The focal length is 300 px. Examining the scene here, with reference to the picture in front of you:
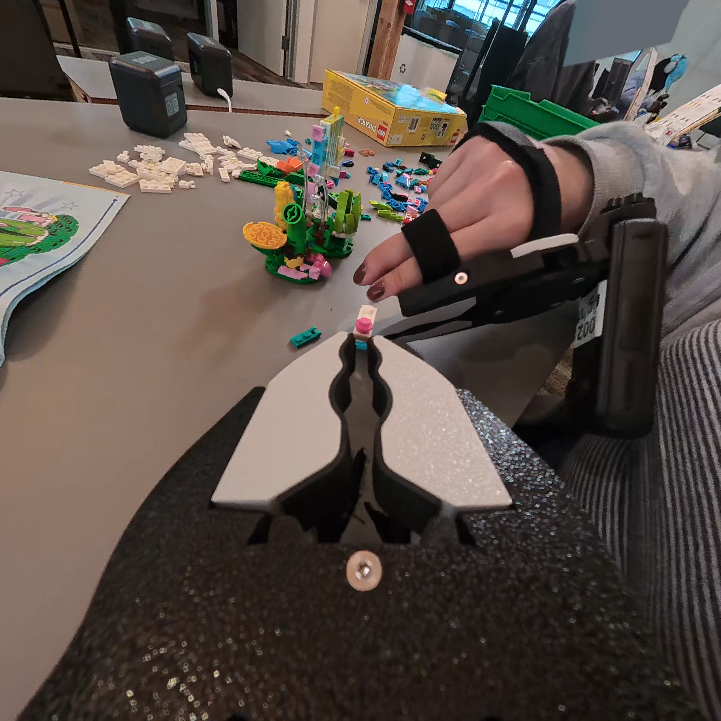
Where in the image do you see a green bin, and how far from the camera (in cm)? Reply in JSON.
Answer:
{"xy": [534, 113], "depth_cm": 46.8}

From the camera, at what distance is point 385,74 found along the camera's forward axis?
3.018 metres

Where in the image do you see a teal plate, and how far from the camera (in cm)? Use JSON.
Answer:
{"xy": [305, 336], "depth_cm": 21.3}

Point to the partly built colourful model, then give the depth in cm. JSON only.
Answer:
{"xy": [300, 238], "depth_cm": 23.5}

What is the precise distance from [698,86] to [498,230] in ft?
22.654

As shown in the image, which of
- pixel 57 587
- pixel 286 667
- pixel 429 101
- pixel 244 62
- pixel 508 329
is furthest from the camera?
pixel 244 62

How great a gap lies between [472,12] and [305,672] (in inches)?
245.14

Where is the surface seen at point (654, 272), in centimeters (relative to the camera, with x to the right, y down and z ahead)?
(14.2, -4.3, 14.6)

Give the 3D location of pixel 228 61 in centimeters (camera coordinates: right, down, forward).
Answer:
(-20.6, -46.6, 47.1)

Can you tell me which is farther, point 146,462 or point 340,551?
point 146,462

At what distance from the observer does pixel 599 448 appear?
0.219 metres

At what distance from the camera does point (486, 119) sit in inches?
20.01

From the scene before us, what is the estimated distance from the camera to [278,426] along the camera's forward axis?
82mm

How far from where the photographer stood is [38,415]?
0.143 metres

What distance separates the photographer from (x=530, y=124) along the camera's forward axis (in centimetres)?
47.8

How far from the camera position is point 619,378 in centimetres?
14.4

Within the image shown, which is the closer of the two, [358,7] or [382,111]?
[382,111]

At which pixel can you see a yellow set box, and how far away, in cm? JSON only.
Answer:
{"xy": [390, 105], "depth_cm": 52.9}

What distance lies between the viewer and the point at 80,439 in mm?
142

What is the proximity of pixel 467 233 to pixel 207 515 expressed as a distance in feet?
0.538

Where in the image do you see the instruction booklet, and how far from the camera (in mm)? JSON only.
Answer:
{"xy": [43, 230], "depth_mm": 217}

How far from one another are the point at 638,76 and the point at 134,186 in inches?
129.44
